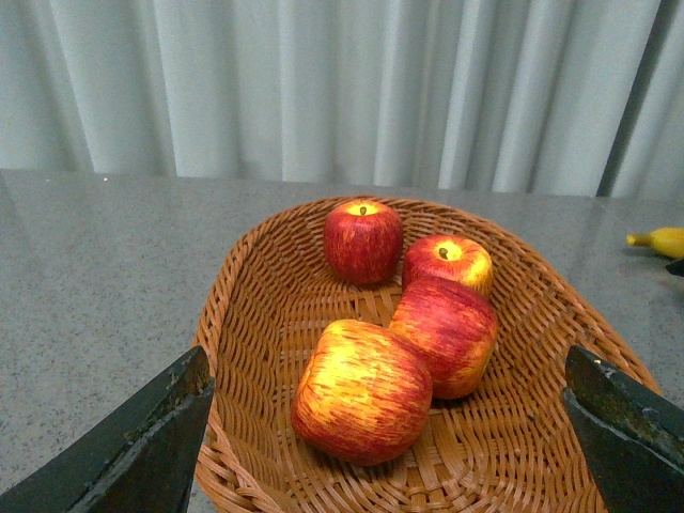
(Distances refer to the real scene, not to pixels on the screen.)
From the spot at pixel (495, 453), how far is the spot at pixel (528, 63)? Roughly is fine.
Roughly 52 centimetres.
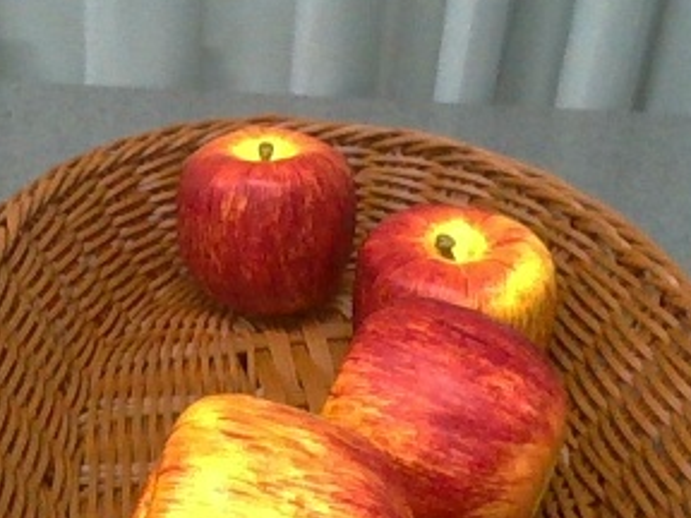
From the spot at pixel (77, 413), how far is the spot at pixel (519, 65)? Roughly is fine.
Roughly 47 centimetres.
